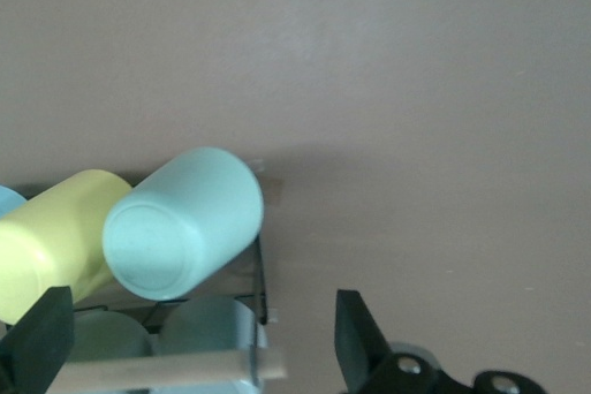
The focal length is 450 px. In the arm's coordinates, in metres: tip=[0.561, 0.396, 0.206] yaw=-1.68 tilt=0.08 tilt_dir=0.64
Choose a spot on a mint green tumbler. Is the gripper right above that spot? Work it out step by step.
Mint green tumbler: at (194, 216)
Where the gripper would land: (223, 246)
Error right in the image ≈ -0.013 m
Error up in the image ≈ 0.019 m
Image right, in the arm's axes = (cos(yaw), sin(yaw)) = (cos(-1.68), sin(-1.68)) = (-0.109, -0.994)
Image up, in the arm's axes = (-sin(yaw), cos(yaw)) = (0.994, -0.109)
Move = error right · image right + error up · image up = -0.013 · (-0.109, -0.994) + 0.019 · (0.994, -0.109) = (0.020, 0.011) m
New position = tip + move = (0.561, 0.396) + (0.020, 0.011) = (0.581, 0.407) m
Distance to move = √(0.020² + 0.011²) = 0.023 m
Lined up (within 0.02 m)? 0.023 ≥ 0.02, so no
